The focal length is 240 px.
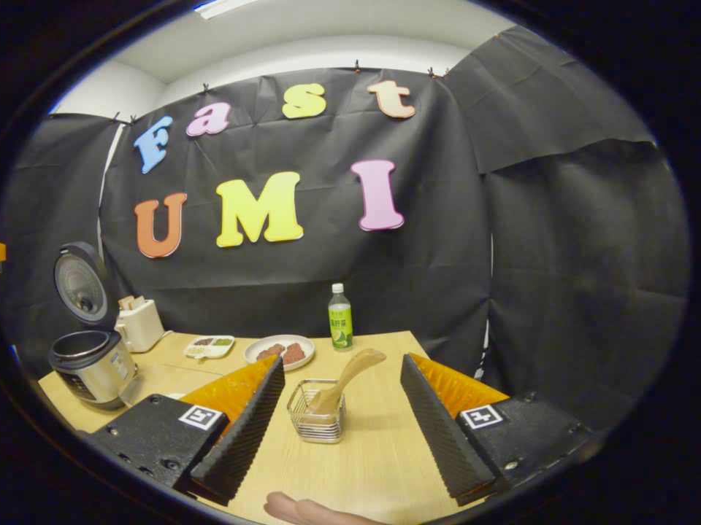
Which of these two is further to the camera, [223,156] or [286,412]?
[223,156]

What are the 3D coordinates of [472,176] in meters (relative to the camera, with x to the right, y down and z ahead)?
(0.487, -0.387, 0.779)

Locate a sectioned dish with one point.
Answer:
(209, 345)

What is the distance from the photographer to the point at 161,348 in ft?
1.74

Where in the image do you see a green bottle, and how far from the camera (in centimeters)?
(340,316), 58.4 centimeters

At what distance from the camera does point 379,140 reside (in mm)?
783

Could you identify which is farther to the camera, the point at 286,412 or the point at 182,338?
the point at 182,338

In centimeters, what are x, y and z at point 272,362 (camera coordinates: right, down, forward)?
(-4.8, 7.0, 12.6)

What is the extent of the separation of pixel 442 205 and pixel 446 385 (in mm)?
825

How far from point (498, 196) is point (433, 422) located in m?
0.90

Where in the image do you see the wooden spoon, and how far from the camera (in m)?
(347, 378), 0.277 m

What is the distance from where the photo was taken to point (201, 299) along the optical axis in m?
0.77

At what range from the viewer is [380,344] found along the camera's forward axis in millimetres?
621

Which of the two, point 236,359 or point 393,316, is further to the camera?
point 393,316

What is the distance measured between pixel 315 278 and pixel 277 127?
2.333 ft

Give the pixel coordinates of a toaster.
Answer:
[140,324]

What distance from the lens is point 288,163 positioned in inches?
31.09

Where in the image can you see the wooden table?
(369, 467)

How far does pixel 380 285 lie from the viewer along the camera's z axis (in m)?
0.83

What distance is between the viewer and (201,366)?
1.550 ft

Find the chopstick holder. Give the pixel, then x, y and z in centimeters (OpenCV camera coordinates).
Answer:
[315,420], at (-4.4, 24.8, 25.0)

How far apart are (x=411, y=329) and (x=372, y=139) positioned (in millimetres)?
848

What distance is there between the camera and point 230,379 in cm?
9.7
